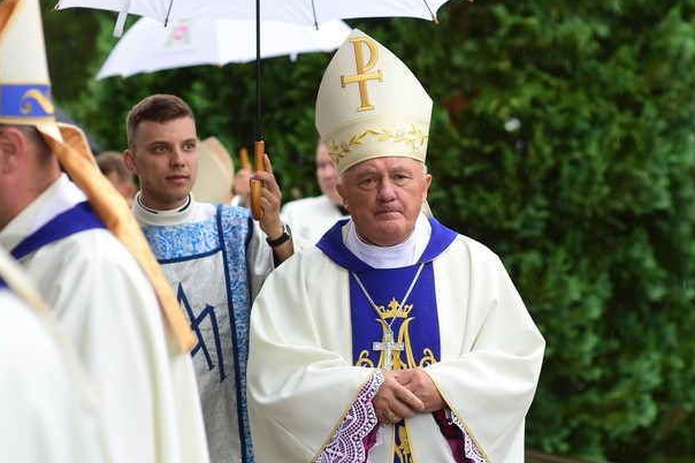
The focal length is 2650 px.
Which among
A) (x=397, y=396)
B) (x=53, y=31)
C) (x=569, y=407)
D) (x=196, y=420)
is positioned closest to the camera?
(x=196, y=420)

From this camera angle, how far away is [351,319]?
348 inches

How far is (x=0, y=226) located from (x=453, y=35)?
9.77m

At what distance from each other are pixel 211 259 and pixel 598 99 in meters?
6.35

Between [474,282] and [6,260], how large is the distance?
473cm

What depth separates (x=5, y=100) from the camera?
19.6ft

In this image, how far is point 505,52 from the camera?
15.4m

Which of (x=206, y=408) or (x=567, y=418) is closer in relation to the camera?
(x=206, y=408)

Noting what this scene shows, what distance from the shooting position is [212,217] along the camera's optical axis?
9.80 m

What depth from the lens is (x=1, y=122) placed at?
5.94m

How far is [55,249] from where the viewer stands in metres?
5.94

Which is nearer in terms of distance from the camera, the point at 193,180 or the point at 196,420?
the point at 196,420

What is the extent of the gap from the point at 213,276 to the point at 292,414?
1175 millimetres

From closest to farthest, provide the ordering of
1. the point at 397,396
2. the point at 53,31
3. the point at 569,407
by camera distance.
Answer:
the point at 397,396 → the point at 569,407 → the point at 53,31

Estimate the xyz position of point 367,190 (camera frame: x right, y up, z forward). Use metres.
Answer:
(0.07, 0.14, 8.86)

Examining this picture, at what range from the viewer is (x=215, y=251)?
379 inches

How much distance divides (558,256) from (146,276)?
930 cm

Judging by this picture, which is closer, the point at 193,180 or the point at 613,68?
the point at 193,180

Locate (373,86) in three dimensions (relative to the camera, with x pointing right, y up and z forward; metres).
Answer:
(0.09, 0.51, 9.37)

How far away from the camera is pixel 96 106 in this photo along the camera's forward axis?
59.0 feet

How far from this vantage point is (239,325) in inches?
376

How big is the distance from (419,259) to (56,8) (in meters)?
2.36

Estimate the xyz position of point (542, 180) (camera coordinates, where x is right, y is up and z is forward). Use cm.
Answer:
(115, 30, 1557)
